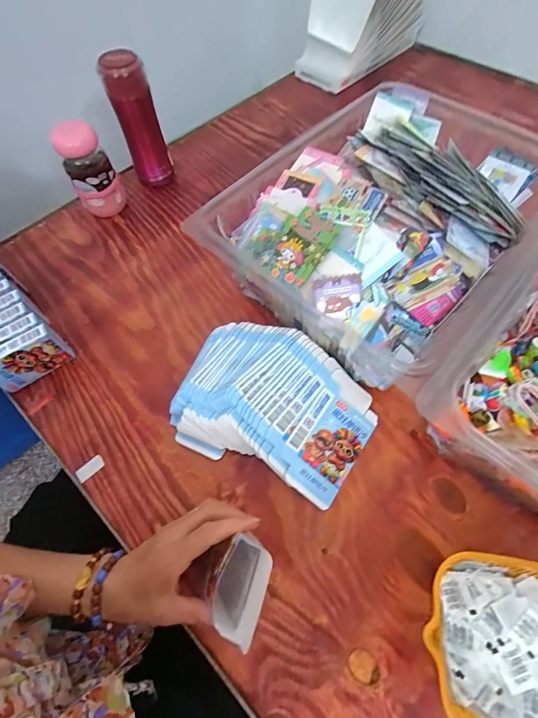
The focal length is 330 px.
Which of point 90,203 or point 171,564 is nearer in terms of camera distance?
point 171,564

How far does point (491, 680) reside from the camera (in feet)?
0.936

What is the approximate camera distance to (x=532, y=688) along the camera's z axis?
279 mm

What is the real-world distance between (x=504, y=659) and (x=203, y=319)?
488 mm

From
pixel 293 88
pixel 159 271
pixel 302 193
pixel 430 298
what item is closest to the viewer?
pixel 430 298

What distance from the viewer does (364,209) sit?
0.401m

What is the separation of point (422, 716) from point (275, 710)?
0.132 metres

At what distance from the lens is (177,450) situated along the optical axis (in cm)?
41.0

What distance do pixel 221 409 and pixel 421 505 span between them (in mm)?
252

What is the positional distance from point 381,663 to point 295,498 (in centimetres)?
16.4

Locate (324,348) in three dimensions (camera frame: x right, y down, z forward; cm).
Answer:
(7.2, -1.4, 42.6)

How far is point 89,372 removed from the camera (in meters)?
0.463

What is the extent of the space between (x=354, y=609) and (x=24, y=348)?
0.478 m

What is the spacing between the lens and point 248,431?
37.9 cm

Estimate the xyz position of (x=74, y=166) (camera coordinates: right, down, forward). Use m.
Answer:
(-0.300, -0.297, 0.510)

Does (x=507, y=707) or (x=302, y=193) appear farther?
(x=302, y=193)

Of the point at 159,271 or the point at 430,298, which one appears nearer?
the point at 430,298

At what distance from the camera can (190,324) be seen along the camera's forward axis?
491 millimetres

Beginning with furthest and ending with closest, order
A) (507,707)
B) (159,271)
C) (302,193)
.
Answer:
(159,271) > (302,193) > (507,707)

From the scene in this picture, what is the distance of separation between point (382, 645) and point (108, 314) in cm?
52.9

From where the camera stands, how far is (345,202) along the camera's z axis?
408mm

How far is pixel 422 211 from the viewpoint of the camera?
418mm

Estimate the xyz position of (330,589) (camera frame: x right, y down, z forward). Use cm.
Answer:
(6.4, 23.9, 34.3)
